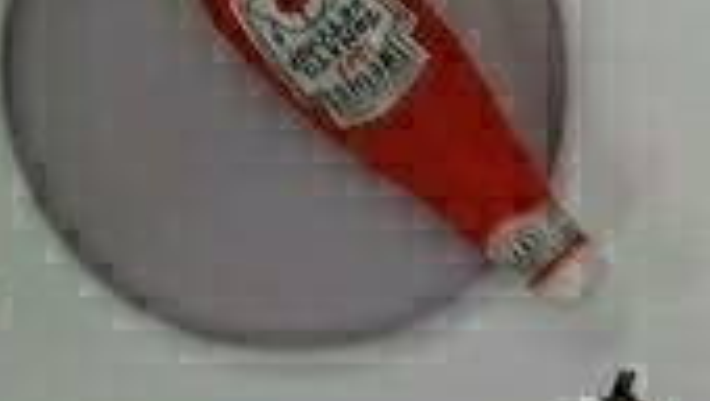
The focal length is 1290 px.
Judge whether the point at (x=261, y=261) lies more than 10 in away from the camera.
yes

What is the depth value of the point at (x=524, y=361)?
~56.7 cm

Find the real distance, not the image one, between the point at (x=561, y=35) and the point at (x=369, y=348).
~16.3 cm

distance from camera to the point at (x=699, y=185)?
~55.5 cm

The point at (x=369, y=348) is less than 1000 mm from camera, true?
yes

